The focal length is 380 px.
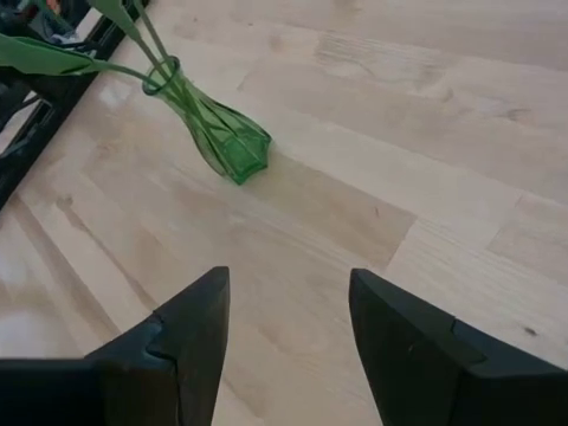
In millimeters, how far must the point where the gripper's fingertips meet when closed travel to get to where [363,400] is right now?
190

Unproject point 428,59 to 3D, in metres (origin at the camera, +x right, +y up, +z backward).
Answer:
(0.124, 0.133, -0.339)

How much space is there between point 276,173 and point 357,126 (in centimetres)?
8.5

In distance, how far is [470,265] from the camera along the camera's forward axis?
263 mm

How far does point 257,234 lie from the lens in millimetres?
346

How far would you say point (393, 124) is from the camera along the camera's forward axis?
330mm

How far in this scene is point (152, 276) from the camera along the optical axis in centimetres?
38.1

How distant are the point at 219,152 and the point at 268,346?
0.566ft

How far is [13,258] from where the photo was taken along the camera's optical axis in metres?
0.508

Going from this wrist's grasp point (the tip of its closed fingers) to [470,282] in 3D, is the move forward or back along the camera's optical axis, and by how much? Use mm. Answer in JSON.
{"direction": "forward", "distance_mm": 150}

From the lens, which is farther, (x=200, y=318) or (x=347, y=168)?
(x=347, y=168)

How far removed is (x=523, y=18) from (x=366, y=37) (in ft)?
0.421

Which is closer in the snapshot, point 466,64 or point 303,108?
point 466,64

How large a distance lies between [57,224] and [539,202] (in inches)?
20.78

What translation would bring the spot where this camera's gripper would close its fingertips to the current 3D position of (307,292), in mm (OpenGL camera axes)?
(15, -44, -195)

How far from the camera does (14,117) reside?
2.189ft

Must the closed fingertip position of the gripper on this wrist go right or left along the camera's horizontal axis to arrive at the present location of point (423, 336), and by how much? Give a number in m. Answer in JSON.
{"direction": "right", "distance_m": 0.023}

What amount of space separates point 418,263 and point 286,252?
0.105m

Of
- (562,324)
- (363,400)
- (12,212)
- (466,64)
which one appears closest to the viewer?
(562,324)

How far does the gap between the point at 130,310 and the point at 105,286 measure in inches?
2.08

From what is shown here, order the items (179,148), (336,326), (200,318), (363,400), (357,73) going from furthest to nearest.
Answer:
(179,148), (357,73), (336,326), (363,400), (200,318)

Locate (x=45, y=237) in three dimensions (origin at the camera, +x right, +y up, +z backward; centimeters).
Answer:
(-32.5, -3.3, -49.3)

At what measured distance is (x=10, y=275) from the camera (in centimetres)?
49.8

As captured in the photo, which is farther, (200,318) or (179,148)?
(179,148)

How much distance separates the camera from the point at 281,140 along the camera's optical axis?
377 mm

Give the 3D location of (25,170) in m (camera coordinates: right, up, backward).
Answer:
(-0.418, 0.068, -0.581)

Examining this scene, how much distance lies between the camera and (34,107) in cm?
62.8
